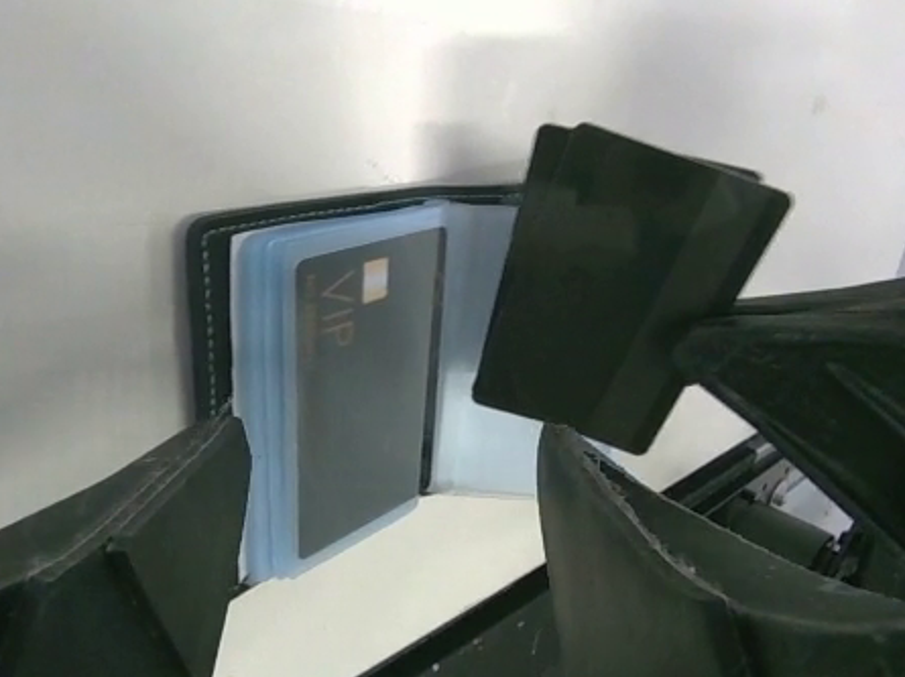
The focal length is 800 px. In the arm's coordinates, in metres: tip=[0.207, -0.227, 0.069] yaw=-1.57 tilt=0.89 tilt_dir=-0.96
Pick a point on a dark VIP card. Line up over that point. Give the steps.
Dark VIP card: pixel (367, 297)
Going straight down, the gripper lands at: (219, 340)
Offset right in the picture ≈ 0.041 m
Offset up in the picture ≈ 0.001 m
Picture right, in the arm's axes = (cos(yaw), sin(yaw)) = (cos(-1.57), sin(-1.57)) = (0.001, -1.000)
Picture up, in the arm's axes = (-sin(yaw), cos(yaw)) = (1.000, 0.001)
Move = offset right · picture right + offset up · picture up = 0.041 · (0.001, -1.000) + 0.001 · (1.000, 0.001) = (0.001, -0.041) m
Goal = tip + move = (0.207, -0.227) + (0.001, -0.041) = (0.208, -0.268) m
Distance to move = √(0.001² + (-0.041)²) = 0.041 m
Lined up already (within 0.02 m)? 0.041 ≥ 0.02, so no
